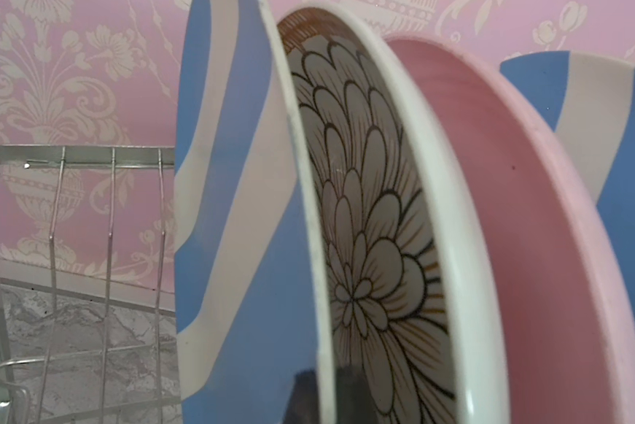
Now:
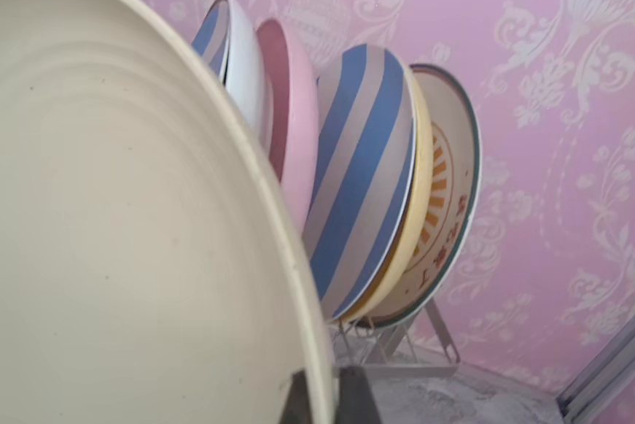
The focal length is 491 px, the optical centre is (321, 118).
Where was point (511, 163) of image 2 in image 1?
out of view
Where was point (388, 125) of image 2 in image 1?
out of view
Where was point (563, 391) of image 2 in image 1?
out of view
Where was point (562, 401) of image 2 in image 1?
out of view
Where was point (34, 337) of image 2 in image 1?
out of view
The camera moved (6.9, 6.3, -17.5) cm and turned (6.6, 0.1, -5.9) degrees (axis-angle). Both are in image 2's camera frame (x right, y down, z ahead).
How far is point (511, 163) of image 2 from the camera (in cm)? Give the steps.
In image 1: out of view, so can't triangulate
Estimated depth ≈ 64.3 cm
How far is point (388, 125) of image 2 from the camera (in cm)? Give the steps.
In image 1: out of view, so can't triangulate
Estimated depth ≈ 33.4 cm
